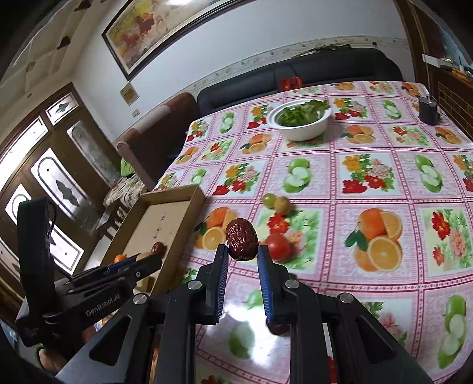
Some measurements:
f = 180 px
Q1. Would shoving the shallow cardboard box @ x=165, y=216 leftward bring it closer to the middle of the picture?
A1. no

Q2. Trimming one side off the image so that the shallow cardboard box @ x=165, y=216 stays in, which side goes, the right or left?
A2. right

